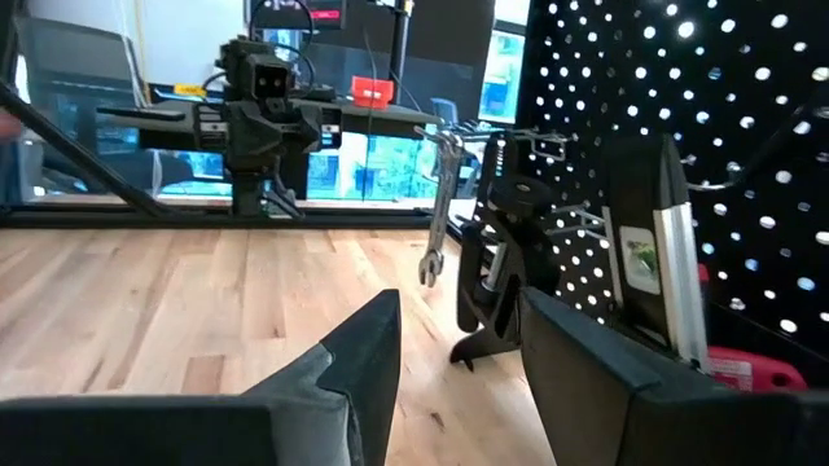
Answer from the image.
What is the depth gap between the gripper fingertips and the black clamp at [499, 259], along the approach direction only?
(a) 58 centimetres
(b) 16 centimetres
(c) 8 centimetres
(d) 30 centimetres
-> b
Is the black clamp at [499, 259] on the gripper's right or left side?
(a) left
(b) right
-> b
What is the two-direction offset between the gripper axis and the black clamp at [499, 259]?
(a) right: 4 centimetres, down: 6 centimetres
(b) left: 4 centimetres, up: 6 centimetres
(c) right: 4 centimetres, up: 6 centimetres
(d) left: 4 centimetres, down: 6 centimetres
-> a
